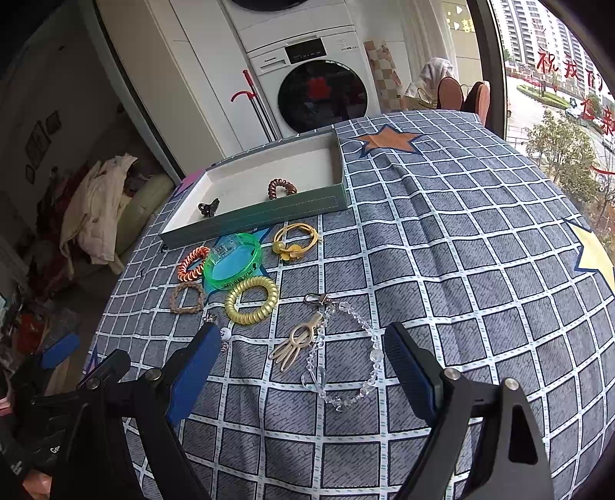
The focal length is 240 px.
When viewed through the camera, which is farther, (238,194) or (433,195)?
(238,194)

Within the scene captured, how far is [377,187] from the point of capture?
27.9 centimetres

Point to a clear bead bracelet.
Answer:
[346,358]

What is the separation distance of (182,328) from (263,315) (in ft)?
0.338

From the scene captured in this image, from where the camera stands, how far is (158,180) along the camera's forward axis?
1.063 m

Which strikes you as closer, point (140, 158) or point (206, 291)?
point (206, 291)

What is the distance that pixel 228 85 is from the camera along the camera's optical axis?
1.010m

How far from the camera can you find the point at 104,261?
89.2 centimetres

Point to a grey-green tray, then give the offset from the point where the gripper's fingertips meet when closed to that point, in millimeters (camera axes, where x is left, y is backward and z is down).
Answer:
(254,215), offset (59, -157, -94)

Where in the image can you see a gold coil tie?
(252, 300)

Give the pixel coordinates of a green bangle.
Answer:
(233, 262)

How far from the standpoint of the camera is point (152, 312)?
0.852ft

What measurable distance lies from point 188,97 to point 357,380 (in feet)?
3.946

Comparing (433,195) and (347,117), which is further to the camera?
(347,117)

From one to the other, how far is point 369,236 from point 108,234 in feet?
3.967

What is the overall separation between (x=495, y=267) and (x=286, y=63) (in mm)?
1312

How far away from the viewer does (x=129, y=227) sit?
910 millimetres

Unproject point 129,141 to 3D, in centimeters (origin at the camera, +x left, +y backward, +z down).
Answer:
(101.5, -98.6, -71.6)

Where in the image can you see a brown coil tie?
(281, 187)

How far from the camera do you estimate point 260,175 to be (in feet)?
1.332

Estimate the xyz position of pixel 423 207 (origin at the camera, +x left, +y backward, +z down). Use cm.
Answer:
(-13.4, -22.9, -6.1)

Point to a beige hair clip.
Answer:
(296, 342)

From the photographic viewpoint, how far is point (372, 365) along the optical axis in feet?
0.494
